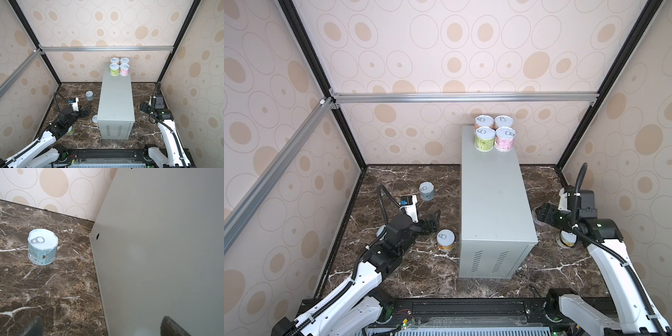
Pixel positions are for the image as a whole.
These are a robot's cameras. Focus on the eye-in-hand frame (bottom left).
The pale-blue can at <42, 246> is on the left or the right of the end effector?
left

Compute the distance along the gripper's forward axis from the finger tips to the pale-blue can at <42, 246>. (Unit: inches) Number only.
8.8

